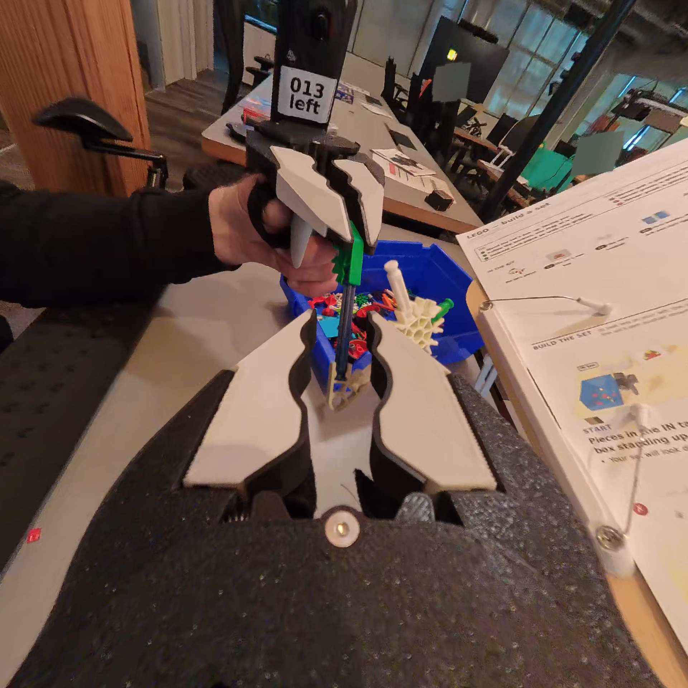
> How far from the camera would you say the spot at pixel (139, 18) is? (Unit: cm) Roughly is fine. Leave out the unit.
292
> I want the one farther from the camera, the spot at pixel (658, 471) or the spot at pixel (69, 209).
spot at pixel (69, 209)
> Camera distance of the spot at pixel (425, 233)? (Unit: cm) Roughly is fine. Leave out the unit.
84
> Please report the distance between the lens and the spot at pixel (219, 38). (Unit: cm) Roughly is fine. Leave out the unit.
463
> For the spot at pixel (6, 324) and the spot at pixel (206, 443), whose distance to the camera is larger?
spot at pixel (6, 324)
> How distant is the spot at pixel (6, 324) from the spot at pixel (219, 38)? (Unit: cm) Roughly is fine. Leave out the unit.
669
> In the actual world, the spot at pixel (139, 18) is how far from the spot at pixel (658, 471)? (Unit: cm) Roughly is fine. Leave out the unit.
491
